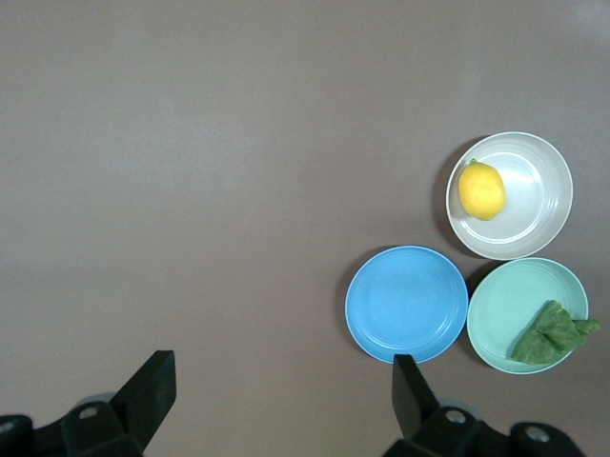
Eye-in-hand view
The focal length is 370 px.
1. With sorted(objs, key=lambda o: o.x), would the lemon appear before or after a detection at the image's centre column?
after
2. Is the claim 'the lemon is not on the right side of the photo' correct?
no
